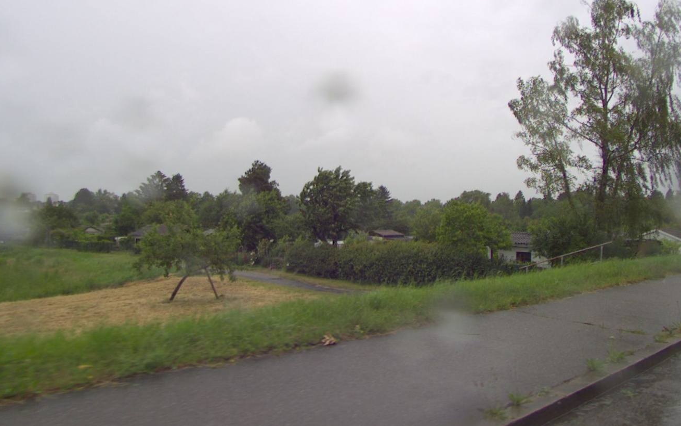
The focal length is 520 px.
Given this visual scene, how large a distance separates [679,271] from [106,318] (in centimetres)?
1648

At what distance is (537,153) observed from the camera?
111 feet

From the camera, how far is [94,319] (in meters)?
15.0

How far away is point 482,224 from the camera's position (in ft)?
73.5

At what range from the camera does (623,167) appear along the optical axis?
96.4 ft

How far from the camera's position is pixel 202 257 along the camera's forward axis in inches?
745

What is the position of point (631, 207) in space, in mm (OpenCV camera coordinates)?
(16470, -306, 30207)

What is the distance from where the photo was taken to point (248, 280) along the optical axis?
2730cm

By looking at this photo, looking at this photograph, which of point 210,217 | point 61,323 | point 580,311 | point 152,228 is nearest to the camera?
point 580,311

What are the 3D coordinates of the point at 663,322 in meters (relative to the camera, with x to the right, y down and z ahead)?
(4.58, 1.50, 7.56)

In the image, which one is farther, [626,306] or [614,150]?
[614,150]

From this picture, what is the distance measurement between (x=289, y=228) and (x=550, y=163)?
20.5m

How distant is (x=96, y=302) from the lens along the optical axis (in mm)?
19556

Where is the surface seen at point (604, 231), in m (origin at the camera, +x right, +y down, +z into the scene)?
(13.49, 0.94, 27.19)

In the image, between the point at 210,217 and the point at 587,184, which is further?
the point at 210,217

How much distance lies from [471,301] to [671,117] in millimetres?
25514

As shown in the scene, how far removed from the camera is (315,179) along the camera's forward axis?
33552 millimetres

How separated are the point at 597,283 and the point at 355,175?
23029 millimetres

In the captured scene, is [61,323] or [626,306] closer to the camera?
[626,306]

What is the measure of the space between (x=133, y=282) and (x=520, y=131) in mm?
24444

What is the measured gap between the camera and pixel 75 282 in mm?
27981

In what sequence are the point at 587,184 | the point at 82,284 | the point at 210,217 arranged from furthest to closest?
the point at 210,217 → the point at 587,184 → the point at 82,284

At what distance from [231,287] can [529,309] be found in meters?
18.4
